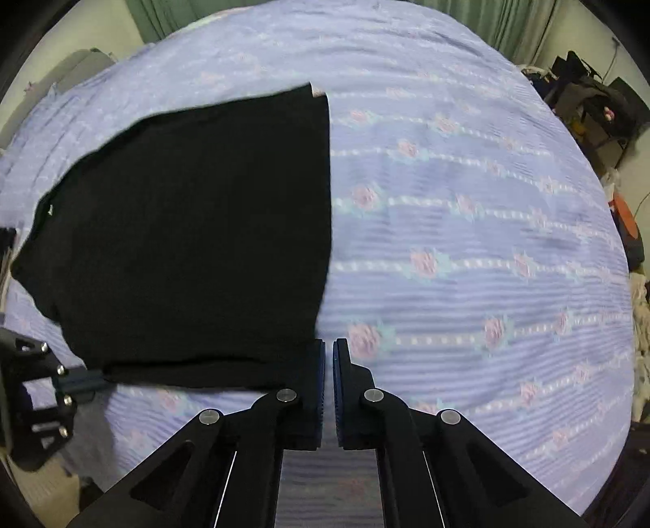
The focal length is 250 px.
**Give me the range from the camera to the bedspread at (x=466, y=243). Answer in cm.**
15.7 cm.

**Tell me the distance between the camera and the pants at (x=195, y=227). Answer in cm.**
16.0 cm.

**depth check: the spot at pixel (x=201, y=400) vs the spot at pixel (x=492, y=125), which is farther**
The spot at pixel (x=492, y=125).

